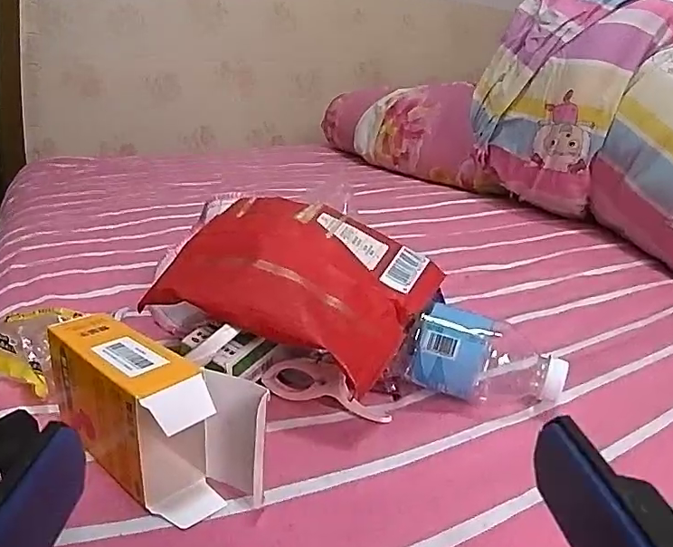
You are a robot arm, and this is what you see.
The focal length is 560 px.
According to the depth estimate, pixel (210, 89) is 1.776 m from the camera.
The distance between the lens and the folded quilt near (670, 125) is 0.651 m.
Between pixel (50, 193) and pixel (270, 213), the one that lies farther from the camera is pixel (50, 193).
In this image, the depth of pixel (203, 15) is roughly 1.676 m.
